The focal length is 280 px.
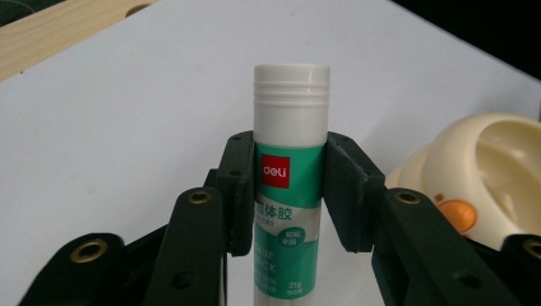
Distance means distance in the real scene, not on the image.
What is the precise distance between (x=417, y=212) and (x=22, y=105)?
310mm

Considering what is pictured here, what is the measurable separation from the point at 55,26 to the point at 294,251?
1.225 feet

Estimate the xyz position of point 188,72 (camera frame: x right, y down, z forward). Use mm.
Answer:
(-83, -82, 278)

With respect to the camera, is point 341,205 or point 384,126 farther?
point 384,126

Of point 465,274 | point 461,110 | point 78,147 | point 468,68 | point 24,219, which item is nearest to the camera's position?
point 465,274

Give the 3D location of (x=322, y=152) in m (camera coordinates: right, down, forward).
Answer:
(0.016, 0.000, 0.086)

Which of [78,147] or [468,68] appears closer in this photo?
[78,147]

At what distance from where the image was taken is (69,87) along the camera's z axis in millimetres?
253

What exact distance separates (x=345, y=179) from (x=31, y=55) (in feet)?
1.155

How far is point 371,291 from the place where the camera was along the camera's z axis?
20.1 cm

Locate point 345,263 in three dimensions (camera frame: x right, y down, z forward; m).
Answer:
(0.056, 0.083, 0.209)

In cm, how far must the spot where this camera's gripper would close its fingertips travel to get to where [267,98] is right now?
3.6

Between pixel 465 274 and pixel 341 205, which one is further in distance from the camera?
pixel 341 205

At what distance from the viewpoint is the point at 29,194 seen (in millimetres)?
204

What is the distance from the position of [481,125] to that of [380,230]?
0.442ft

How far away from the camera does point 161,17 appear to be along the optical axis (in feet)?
1.020

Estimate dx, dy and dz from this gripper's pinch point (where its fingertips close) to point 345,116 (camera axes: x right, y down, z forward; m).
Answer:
(0.064, -0.038, 0.164)

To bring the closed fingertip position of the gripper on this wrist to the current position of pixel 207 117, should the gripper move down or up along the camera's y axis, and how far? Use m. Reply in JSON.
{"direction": "up", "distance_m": 0.035}

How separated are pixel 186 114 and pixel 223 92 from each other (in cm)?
4.3

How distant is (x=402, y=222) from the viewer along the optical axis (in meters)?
0.060

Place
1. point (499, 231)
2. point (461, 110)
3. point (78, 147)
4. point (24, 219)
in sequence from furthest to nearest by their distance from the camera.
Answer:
point (461, 110), point (78, 147), point (24, 219), point (499, 231)

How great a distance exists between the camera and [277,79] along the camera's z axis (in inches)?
3.15

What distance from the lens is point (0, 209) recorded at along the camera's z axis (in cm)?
19.7

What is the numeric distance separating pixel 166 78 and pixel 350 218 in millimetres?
249

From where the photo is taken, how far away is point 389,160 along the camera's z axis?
259 mm

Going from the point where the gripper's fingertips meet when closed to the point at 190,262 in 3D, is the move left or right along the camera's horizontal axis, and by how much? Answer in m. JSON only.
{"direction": "left", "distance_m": 0.024}

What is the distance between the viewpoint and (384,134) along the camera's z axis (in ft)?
0.893
